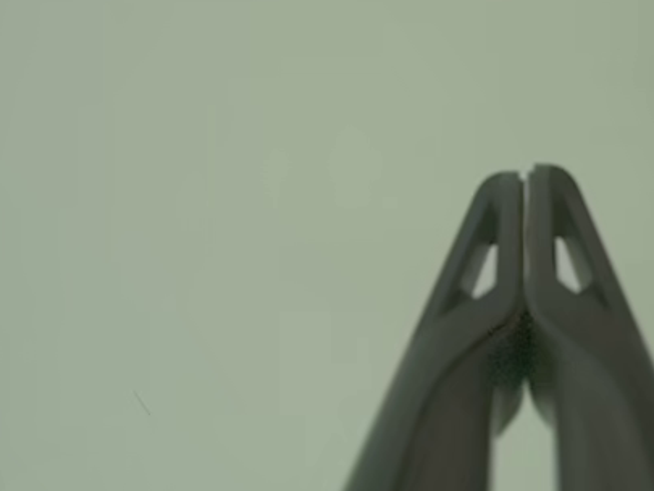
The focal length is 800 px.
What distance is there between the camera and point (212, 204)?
25.77 inches

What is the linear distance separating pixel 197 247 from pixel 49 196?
11.6 centimetres

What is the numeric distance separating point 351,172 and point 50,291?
0.909 ft

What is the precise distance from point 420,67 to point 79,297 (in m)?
0.357

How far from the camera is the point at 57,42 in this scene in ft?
1.861

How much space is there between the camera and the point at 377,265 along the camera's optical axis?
2.258 feet

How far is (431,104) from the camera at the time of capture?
0.578 m

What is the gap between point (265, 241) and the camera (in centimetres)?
67.7

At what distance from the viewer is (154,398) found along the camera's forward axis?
31.75 inches

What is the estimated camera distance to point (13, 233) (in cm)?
68.4

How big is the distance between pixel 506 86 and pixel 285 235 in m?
0.220

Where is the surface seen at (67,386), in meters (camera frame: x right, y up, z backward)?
(-0.229, -0.125, -0.799)

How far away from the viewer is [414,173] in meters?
0.621

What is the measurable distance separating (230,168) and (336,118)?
0.308ft

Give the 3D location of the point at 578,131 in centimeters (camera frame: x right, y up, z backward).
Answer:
(19.0, 8.5, -58.4)

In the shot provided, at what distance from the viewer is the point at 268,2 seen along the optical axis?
0.536 meters

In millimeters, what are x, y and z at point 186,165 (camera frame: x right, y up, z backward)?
(-102, 61, -631)
